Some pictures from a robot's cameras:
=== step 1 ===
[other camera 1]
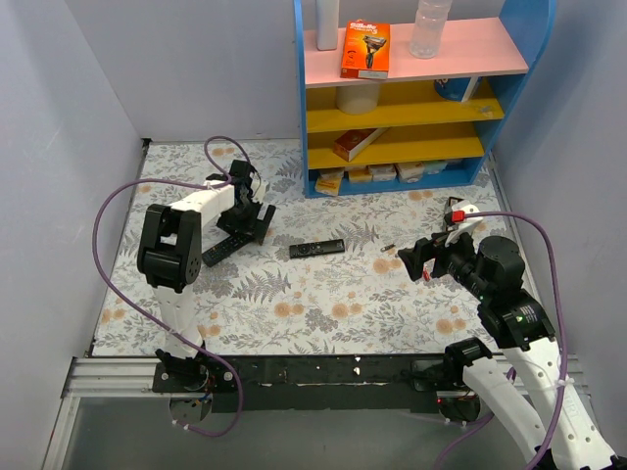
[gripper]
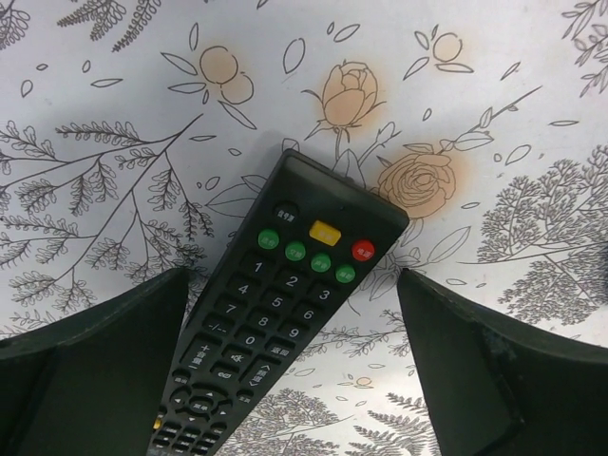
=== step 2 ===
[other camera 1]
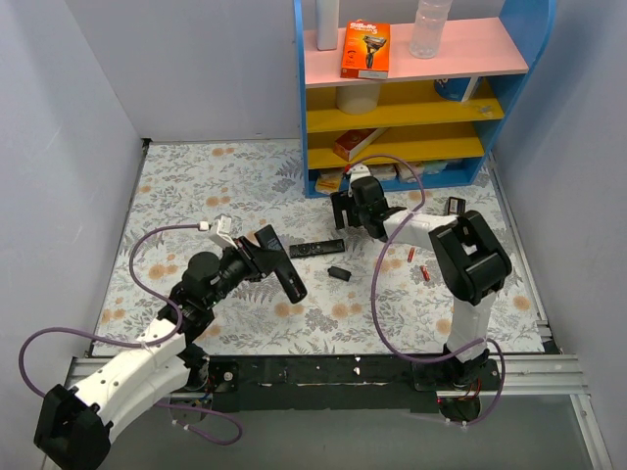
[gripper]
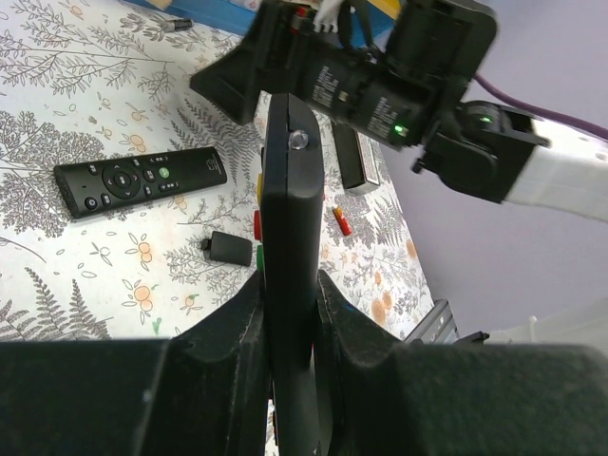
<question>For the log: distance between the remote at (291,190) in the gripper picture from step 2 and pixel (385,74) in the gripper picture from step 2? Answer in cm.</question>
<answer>26.4 centimetres</answer>
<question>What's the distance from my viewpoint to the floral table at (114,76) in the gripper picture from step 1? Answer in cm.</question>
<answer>10.5 centimetres</answer>
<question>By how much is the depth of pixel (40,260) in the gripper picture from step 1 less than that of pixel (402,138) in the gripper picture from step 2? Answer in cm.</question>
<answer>15.8 centimetres</answer>
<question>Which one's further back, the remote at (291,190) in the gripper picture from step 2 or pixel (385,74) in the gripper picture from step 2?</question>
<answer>pixel (385,74) in the gripper picture from step 2</answer>
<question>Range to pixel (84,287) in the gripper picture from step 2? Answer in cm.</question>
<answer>25.3 centimetres</answer>
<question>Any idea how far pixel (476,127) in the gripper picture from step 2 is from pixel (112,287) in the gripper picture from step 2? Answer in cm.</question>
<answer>29.4 centimetres</answer>
